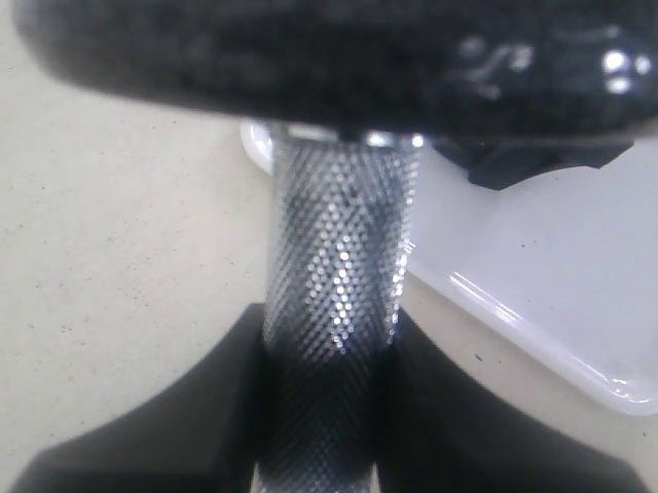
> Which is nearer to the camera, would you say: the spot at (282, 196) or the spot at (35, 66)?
The spot at (282, 196).
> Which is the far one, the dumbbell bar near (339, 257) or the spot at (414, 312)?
The spot at (414, 312).
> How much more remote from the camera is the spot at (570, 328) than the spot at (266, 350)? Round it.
About 16 centimetres.
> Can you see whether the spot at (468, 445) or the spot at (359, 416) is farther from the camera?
The spot at (359, 416).
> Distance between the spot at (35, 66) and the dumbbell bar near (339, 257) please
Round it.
About 32 centimetres.
